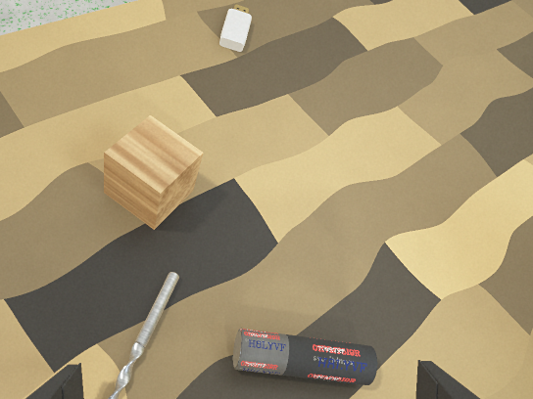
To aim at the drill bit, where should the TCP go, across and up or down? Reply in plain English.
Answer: Go 1.5 inches left and 0.0 inches up.
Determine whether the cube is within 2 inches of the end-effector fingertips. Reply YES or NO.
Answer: NO.
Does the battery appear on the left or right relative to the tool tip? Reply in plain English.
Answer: Hmm, right.
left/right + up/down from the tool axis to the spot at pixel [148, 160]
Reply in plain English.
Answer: Needs 1.5 inches left and 2.5 inches up to point at the spot at pixel [148, 160].
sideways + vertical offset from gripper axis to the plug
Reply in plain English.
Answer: About 0.3 inches left and 5.0 inches up.
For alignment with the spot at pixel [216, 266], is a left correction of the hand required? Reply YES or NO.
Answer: YES.
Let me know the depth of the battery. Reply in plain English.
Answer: Roughly 6.9 inches.
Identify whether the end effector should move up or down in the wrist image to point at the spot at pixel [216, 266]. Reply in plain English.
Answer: Shift up, then it points at the spot at pixel [216, 266].
